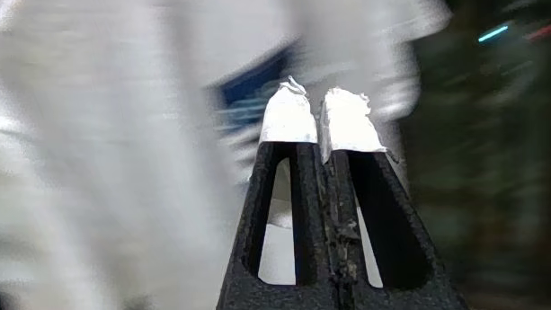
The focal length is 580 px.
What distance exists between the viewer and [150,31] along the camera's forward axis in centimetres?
40.9

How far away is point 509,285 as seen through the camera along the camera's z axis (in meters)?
1.245

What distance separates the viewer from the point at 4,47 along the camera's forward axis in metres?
0.344

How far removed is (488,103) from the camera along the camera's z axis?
1005 mm

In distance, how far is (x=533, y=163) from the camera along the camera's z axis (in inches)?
40.81

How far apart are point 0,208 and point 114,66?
0.118 meters

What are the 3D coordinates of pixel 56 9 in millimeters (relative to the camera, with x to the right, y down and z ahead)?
(-138, -92, 359)

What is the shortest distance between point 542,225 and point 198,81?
87.9cm

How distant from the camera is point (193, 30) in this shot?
1.470ft

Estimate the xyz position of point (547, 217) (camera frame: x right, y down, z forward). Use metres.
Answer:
(0.507, 0.114, 1.088)

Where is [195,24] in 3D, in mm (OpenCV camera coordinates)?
(-62, -102, 448)

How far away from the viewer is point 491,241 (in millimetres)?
1190

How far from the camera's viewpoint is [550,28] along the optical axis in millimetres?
878

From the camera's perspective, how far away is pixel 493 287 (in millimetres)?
1267
